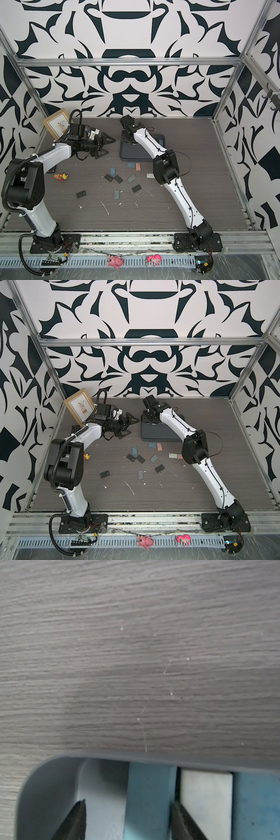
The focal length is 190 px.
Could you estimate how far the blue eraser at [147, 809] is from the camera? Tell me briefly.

9.3 cm, roughly.

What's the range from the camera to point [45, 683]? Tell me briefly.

Roughly 12.4 cm.

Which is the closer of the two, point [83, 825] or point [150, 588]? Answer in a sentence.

Point [83, 825] is nearer.

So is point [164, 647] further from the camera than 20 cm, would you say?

Nope.

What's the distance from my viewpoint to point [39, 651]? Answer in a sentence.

That's 12.5 cm.

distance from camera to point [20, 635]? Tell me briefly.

About 12.7 cm from the camera.

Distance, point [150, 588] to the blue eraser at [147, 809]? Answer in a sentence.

They're about 11.6 cm apart.

